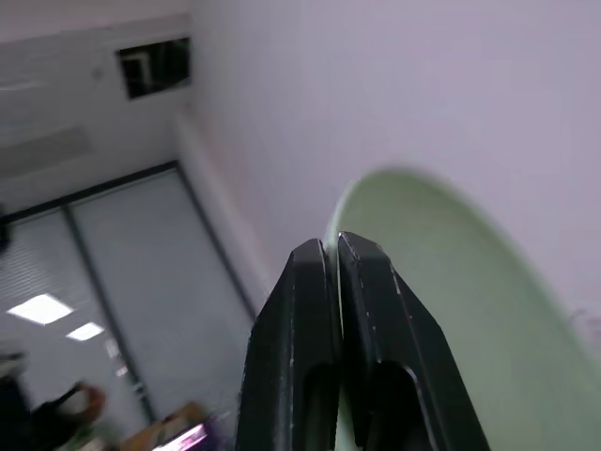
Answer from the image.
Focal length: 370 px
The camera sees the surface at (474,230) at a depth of 0.178 metres.
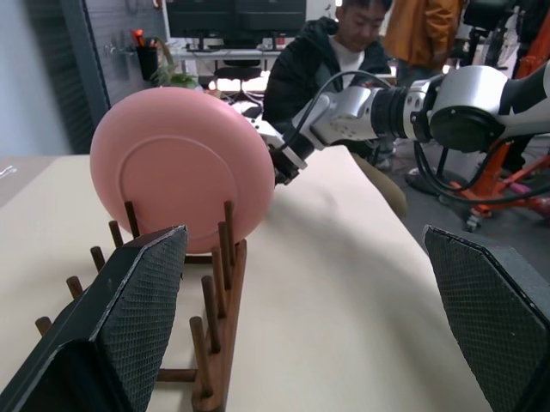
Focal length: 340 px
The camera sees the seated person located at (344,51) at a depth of 1.058 metres.
